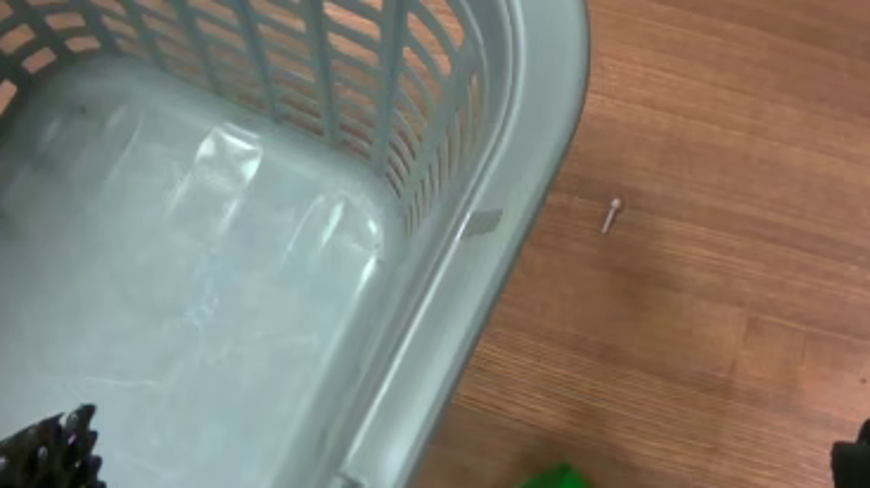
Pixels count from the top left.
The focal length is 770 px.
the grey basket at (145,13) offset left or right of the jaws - left: 15.2 cm
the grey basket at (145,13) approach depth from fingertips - 29.4 cm
